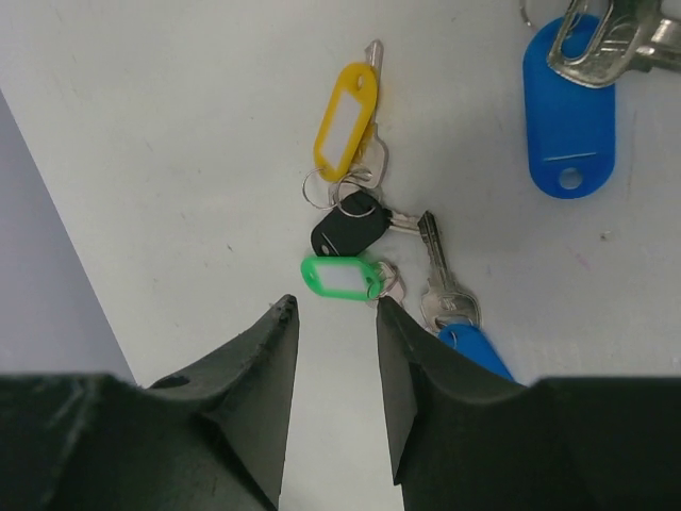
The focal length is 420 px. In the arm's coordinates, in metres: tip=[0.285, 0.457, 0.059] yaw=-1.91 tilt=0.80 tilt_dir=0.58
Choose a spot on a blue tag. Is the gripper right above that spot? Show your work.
Blue tag: at (570, 116)
Where the gripper would land: (395, 271)
Gap right in the picture ≈ 0.055 m
Gap up in the picture ≈ 0.067 m
Picture right, in the arm's axes = (cos(yaw), sin(yaw)) = (cos(-1.91), sin(-1.91)) = (-0.333, -0.943)
Picture up, in the arm's axes = (-sin(yaw), cos(yaw)) = (0.943, -0.333)
Move = gap right × picture right + gap up × picture up = 0.055 × (-0.333, -0.943) + 0.067 × (0.943, -0.333) = (0.045, -0.074) m
Goal = tip + move = (0.285, 0.457) + (0.045, -0.074) = (0.330, 0.383) m
Distance to move = √(0.045² + (-0.074)²) = 0.087 m
Lined up (within 0.02 m)? 0.087 ≥ 0.02, so no
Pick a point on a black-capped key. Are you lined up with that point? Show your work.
Black-capped key: at (342, 234)
Where the gripper would land: (395, 271)
Gap right in the picture ≈ -0.026 m
Gap up in the picture ≈ 0.012 m
Picture right, in the arm's axes = (cos(yaw), sin(yaw)) = (cos(-1.91), sin(-1.91)) = (-0.333, -0.943)
Picture up, in the arm's axes = (-sin(yaw), cos(yaw)) = (0.943, -0.333)
Move = gap right × picture right + gap up × picture up = -0.026 × (-0.333, -0.943) + 0.012 × (0.943, -0.333) = (0.020, 0.021) m
Goal = tip + move = (0.285, 0.457) + (0.020, 0.021) = (0.305, 0.478) m
Distance to move = √(0.020² + 0.021²) = 0.029 m
Lined up (within 0.02 m)? 0.029 ≥ 0.02, so no
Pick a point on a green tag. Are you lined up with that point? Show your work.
Green tag: at (332, 277)
Where the gripper would land: (395, 271)
Gap right in the picture ≈ -0.033 m
Gap up in the picture ≈ -0.013 m
Picture right, in the arm's axes = (cos(yaw), sin(yaw)) = (cos(-1.91), sin(-1.91)) = (-0.333, -0.943)
Picture up, in the arm's axes = (-sin(yaw), cos(yaw)) = (0.943, -0.333)
Move = gap right × picture right + gap up × picture up = -0.033 × (-0.333, -0.943) + (-0.013) × (0.943, -0.333) = (-0.001, 0.035) m
Goal = tip + move = (0.285, 0.457) + (-0.001, 0.035) = (0.284, 0.492) m
Distance to move = √((-0.001)² + 0.035²) = 0.035 m
Lined up (within 0.02 m)? 0.035 ≥ 0.02, so no
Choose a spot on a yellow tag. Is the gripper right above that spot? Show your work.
Yellow tag: at (351, 109)
Where the gripper would land: (395, 271)
Gap right in the picture ≈ -0.021 m
Gap up in the picture ≈ 0.065 m
Picture right, in the arm's axes = (cos(yaw), sin(yaw)) = (cos(-1.91), sin(-1.91)) = (-0.333, -0.943)
Picture up, in the arm's axes = (-sin(yaw), cos(yaw)) = (0.943, -0.333)
Move = gap right × picture right + gap up × picture up = -0.021 × (-0.333, -0.943) + 0.065 × (0.943, -0.333) = (0.068, -0.002) m
Goal = tip + move = (0.285, 0.457) + (0.068, -0.002) = (0.353, 0.455) m
Distance to move = √(0.068² + (-0.002)²) = 0.068 m
Lined up (within 0.02 m)? 0.068 ≥ 0.02, so no
